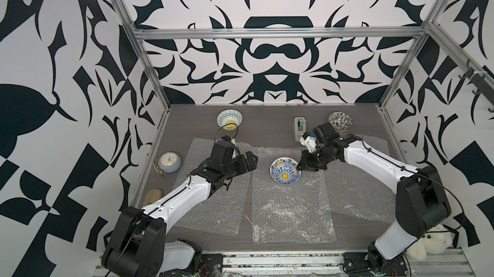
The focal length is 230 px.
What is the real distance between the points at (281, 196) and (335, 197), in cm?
21.4
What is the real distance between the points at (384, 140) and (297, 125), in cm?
41.8
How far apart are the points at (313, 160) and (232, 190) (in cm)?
35.7
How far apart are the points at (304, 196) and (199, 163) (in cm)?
47.1
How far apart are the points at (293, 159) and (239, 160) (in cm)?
22.2
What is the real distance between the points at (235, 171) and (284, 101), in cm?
61.6
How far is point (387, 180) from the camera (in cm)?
52.6
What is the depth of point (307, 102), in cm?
127.1
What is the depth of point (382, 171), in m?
0.532
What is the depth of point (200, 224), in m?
0.837
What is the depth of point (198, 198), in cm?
56.8
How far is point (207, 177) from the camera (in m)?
0.619
